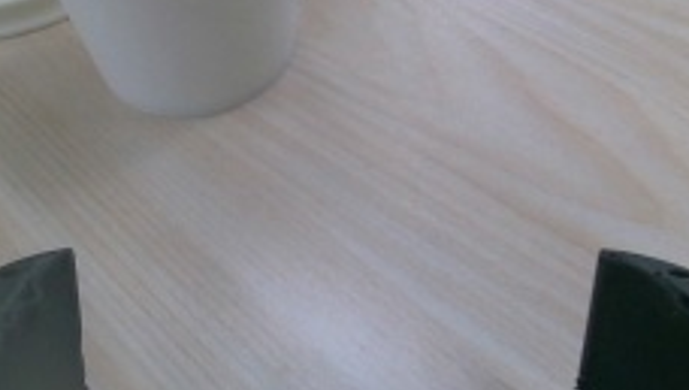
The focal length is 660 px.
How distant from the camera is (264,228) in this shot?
14.8 cm

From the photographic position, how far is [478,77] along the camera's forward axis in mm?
177

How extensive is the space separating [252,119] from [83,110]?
4.6cm

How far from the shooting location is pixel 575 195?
6.10 inches

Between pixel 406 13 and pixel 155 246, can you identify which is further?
pixel 406 13

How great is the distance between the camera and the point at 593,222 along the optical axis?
151mm

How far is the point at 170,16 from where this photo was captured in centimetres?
14.3

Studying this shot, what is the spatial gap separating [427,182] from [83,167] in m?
0.084

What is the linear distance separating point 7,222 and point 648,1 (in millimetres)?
179

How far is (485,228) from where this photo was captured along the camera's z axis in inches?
5.87

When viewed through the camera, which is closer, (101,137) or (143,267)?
(143,267)

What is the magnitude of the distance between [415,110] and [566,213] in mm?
44

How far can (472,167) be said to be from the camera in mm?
159

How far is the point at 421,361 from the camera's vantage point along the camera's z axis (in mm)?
131

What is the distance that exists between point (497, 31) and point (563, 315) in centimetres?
8.5

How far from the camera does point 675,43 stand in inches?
7.25

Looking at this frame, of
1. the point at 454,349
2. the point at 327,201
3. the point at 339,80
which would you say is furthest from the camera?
the point at 339,80

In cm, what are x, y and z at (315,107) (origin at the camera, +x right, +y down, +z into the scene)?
(-0.8, -2.2, 17.0)

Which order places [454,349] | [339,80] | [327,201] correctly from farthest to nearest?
[339,80] > [327,201] > [454,349]

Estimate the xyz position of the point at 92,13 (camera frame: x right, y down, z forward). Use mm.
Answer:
(-57, -41, 146)

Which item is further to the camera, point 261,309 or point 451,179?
point 451,179

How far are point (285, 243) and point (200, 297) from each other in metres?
0.022

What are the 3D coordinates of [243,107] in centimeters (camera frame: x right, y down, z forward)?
(-2.7, -2.2, 17.0)
